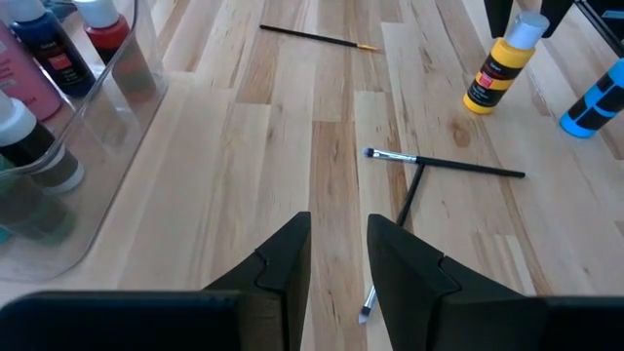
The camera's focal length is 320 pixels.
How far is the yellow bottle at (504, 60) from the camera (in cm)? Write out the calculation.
Actual size ≈ 3.3 cm
Endpoints: (491, 51), (520, 72)
Size in pixels = √((520 - 491)² + (72 - 51)²) = 36 px
Depth = focal length · actual size / size in pixels = 320 · 3.3 / 36 = 29.3 cm
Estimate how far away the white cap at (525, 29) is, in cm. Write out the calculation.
Actual size ≈ 2.5 cm
Endpoints: (514, 23), (540, 38)
Size in pixels = √((540 - 514)² + (38 - 23)²) = 30 px
Depth = focal length · actual size / size in pixels = 320 · 2.5 / 30 = 26.7 cm
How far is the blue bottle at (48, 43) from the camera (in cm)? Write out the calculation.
Actual size ≈ 3.3 cm
Endpoints: (34, 55), (64, 31)
Size in pixels = √((64 - 34)² + (55 - 31)²) = 38 px
Depth = focal length · actual size / size in pixels = 320 · 3.3 / 38 = 27.8 cm
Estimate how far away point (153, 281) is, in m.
0.227
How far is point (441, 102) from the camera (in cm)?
34.9
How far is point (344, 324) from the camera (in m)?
0.219
